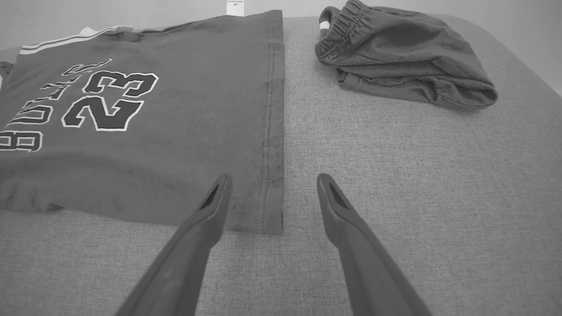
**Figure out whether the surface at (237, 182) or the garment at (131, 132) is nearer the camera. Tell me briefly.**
The surface at (237, 182) sits closer.

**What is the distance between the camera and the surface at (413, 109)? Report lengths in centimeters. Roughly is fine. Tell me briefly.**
Looks like 20 cm.

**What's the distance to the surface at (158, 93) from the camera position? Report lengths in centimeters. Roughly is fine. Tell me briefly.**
22 cm from the camera.

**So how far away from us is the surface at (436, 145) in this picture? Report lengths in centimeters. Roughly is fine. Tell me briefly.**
Around 18 cm.

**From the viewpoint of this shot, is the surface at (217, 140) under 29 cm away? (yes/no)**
yes

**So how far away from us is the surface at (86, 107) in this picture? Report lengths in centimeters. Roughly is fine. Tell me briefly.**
I'd say 21 cm.

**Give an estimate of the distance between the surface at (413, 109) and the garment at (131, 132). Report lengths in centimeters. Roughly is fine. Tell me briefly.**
Close to 26 cm.

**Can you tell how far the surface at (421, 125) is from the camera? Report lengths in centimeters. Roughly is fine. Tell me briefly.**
That's 19 cm.

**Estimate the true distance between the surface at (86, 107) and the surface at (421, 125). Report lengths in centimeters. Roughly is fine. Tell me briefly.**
The distance is about 32 cm.

